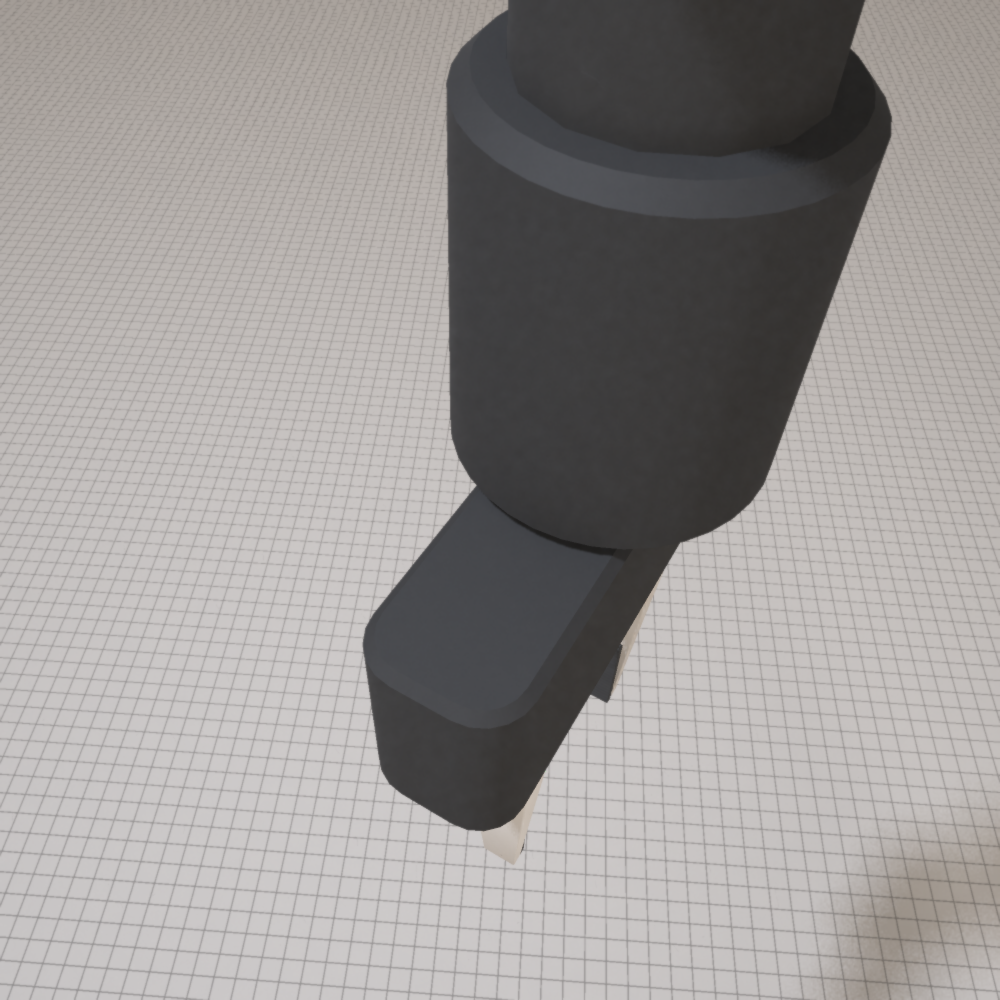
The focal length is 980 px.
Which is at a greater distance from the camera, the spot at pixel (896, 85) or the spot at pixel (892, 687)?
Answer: The spot at pixel (896, 85).
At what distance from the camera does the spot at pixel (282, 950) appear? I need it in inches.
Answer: About 45.3 inches.
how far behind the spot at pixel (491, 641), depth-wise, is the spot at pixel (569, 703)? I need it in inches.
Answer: About 0.9 inches.
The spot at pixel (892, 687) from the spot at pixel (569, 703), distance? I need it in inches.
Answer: About 53.9 inches.
